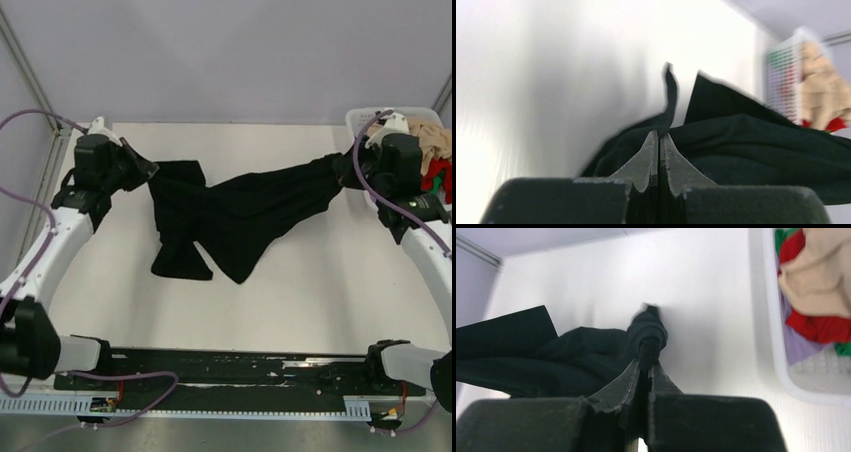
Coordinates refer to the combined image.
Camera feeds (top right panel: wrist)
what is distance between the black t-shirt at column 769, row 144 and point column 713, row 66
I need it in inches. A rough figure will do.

10 in or so.

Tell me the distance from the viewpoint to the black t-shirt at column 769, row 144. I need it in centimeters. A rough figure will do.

The black t-shirt at column 769, row 144 sits about 34 cm away.

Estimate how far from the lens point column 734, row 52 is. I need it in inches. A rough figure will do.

I'd estimate 23 in.

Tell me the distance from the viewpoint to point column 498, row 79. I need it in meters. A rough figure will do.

It's 0.28 m away.

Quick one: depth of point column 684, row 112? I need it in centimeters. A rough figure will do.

Looks like 46 cm.

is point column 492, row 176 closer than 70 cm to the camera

Yes

